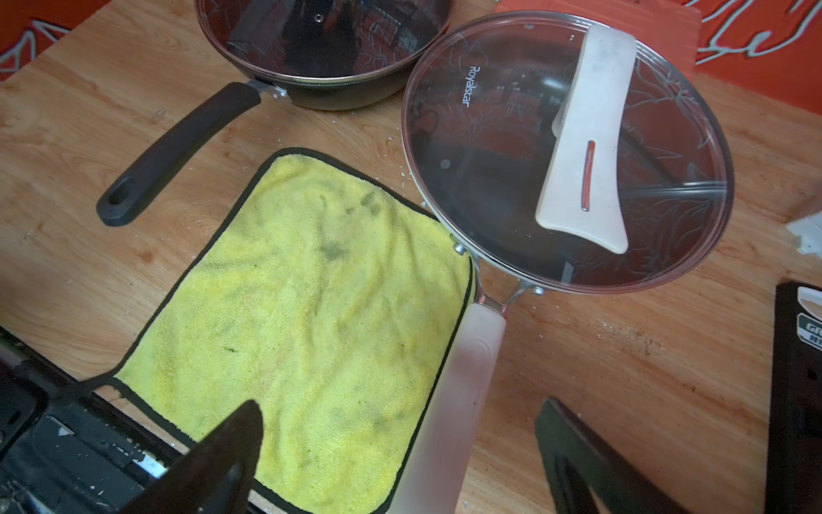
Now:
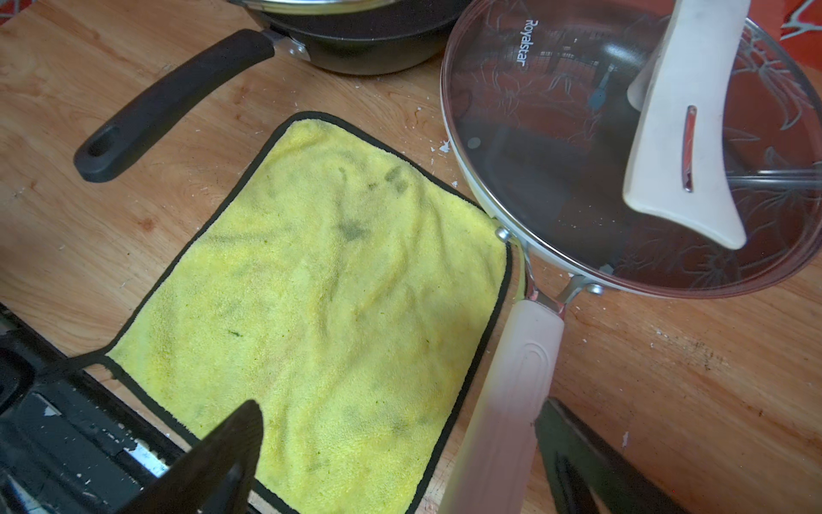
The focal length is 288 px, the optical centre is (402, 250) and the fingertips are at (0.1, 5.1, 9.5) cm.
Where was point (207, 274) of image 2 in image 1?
[204, 298]
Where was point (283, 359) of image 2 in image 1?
[275, 369]
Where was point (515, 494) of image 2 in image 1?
[457, 472]
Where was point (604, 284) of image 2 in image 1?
[542, 286]
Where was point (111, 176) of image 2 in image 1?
[129, 220]
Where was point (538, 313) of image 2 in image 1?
[483, 313]
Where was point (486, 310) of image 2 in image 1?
[454, 315]
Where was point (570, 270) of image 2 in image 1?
[515, 276]
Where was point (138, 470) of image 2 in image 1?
[147, 479]
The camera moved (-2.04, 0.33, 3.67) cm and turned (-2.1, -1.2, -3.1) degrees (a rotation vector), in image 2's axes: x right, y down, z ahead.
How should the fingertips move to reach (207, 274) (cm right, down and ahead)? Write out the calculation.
In image 1: (204, 298)
Lens distortion: small
Without the rotation = (204, 298) rotated by (2.1, 1.2, 3.1) degrees = (212, 276)
Parallax in x = 212 − 207 = 5 px, too small to triangulate
Depth ≈ 26.9 cm
Right of the camera = (x − centre x) × depth ÷ focal length = (207 − 402) × 26.9 ÷ 288 = -18.2 cm
Down from the camera = (y − centre y) × depth ÷ focal length = (274 − 250) × 26.9 ÷ 288 = 2.2 cm
Offset = (right, down, depth) − fingertips = (-18.2, 2.2, 26.9) − (0.1, 5.1, 9.5) = (-18.3, -2.9, 17.4) cm
Between the fingers? no
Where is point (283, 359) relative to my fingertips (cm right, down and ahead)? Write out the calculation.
In image 1: (275, 369)
Lens distortion: small, but non-square pixels can throw off triangulation
Depth ≈ 24.7 cm
Right of the camera ≈ -10.2 cm
Down from the camera ≈ 8.7 cm
Offset = (right, down, depth) − fingertips = (-10.2, 8.7, 24.7) − (0.1, 5.1, 9.5) = (-10.3, 3.6, 15.2) cm
Between the fingers? no
